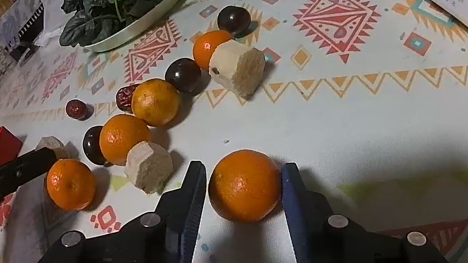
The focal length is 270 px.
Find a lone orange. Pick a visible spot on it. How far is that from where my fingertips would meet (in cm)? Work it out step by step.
Where the fingertips would meet: pixel (242, 173), depth: about 12.9 cm
Lone orange: pixel (245, 186), depth: about 10.5 cm
Forward = object depth - fingertip depth = 10.5 - 12.9 = -2.4 cm
Right of the fingertips: about 0.1 cm
Down from the fingertips: about -0.1 cm
Total distance = sqrt(forward^2 + right^2 + down^2) = sqrt((-2.4)^2 + 0.1^2 + (-0.1)^2) = 2.4 cm
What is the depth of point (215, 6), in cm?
27.4
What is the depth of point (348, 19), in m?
0.193
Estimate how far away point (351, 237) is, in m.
0.066
